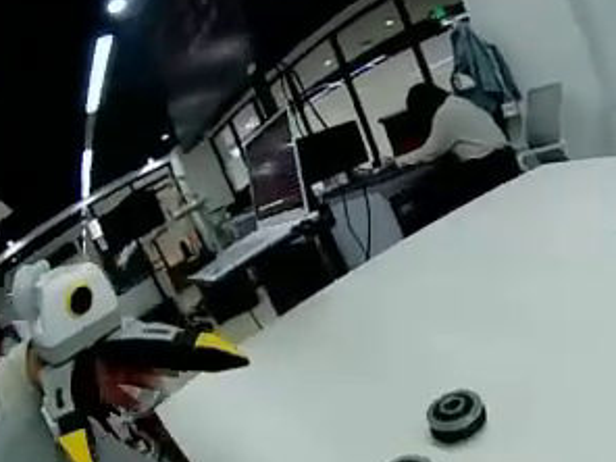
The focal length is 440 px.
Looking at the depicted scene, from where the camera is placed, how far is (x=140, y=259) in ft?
12.915

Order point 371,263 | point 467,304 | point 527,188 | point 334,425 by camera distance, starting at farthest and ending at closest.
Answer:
point 527,188, point 371,263, point 467,304, point 334,425

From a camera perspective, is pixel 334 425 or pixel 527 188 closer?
pixel 334 425

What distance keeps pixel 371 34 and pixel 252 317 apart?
9.290 feet

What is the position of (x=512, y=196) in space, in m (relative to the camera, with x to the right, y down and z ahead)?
(0.445, -0.092, 0.911)

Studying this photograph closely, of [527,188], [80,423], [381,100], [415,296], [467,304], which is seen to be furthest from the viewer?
[381,100]

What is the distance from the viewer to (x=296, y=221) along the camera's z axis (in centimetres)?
93.6

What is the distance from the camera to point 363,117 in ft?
14.453

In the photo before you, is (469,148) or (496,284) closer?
(496,284)

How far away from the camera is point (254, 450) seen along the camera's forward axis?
38.2 cm

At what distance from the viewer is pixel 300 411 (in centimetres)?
41.5

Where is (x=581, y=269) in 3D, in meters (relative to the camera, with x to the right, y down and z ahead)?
(0.310, 0.032, 0.437)

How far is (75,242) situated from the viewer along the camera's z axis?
499.1 cm

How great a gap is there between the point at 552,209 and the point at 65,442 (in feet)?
2.579

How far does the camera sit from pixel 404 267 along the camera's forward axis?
716 millimetres

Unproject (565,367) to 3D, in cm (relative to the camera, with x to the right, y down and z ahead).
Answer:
(19.9, 10.1, 28.9)

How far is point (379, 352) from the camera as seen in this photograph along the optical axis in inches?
18.05

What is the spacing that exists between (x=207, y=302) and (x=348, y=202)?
1932 mm

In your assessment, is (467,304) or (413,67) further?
(413,67)

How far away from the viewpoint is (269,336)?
681 millimetres

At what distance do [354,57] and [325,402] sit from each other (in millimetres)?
4310

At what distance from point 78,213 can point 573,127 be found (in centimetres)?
522.5

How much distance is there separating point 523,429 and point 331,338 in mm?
331
